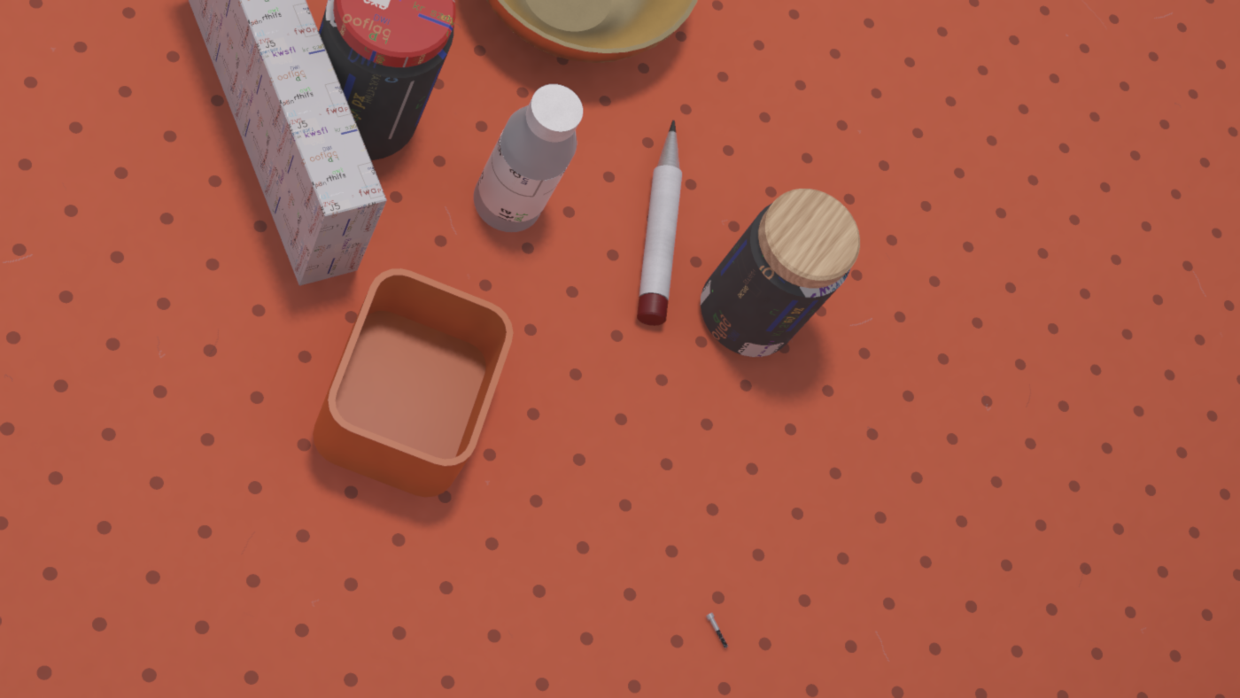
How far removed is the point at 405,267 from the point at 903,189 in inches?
13.48

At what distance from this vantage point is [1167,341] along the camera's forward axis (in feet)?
4.610

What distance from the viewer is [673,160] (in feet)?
4.365

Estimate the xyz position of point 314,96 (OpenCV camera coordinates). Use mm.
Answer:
(-170, -141, 1185)

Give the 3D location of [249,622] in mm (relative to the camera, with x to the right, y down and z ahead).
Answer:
(-202, 149, 1159)

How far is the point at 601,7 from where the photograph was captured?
4.506 feet

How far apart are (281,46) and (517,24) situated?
16.7cm

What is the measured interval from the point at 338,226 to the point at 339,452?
0.126 metres

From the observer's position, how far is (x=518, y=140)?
3.988ft

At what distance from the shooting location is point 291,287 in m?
1.241

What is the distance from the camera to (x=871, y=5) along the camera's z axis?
4.730 ft

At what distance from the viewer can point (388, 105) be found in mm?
1220

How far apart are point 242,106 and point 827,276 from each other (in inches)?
14.07

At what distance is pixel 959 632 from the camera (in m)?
1.279

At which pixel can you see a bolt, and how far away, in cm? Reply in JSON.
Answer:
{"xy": [716, 629], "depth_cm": 123.1}

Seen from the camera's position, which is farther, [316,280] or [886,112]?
[886,112]

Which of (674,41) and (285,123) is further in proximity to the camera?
(674,41)

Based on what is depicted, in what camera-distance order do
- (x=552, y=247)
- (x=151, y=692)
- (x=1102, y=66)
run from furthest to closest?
(x=1102, y=66) → (x=552, y=247) → (x=151, y=692)

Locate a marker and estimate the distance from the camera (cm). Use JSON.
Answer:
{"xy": [661, 235], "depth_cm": 130.5}
